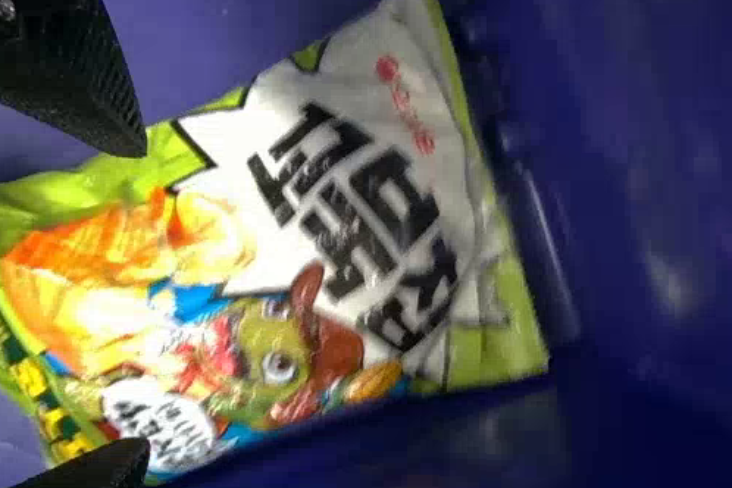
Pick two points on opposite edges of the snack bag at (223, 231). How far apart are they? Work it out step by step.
True size ≈ 13.1 cm
Endpoints: (185, 115), (287, 424)
Size in the image = sqrt((287 - 185)^2 + (424 - 115)^2) = 325 px
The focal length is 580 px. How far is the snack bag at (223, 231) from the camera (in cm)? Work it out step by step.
Distance from the camera = focal length * true size / size in the image = 580 * 13.1 / 325 = 23.4 cm
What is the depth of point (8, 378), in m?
0.238
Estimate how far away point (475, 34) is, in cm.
25.0
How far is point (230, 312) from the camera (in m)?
0.219
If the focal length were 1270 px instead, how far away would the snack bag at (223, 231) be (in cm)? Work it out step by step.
Distance from the camera = focal length * true size / size in the image = 1270 * 13.1 / 325 = 51.2 cm
